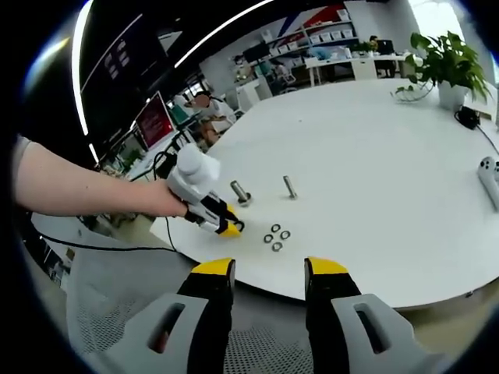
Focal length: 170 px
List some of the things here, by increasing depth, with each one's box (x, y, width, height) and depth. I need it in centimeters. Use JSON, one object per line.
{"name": "metal bolt", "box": [283, 175, 15, 24], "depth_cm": 34.1}
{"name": "metal bolt", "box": [230, 180, 21, 26], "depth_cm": 38.6}
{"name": "white desk", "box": [126, 130, 53, 50], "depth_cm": 65.5}
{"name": "red display screen", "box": [136, 93, 37, 55], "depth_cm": 69.7}
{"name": "green potted plant", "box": [124, 149, 19, 23], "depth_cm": 238.8}
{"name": "white desk", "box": [236, 76, 36, 36], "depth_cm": 329.1}

